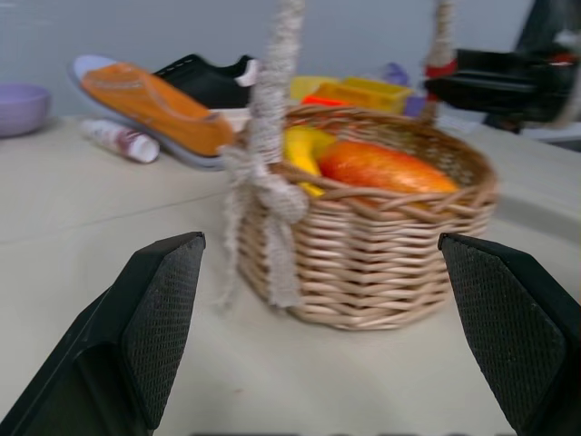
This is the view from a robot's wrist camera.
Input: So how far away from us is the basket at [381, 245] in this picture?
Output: That's 202 millimetres.
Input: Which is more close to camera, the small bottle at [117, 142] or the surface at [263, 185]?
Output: The surface at [263, 185] is in front.
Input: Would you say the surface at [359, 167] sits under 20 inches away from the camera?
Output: Yes.
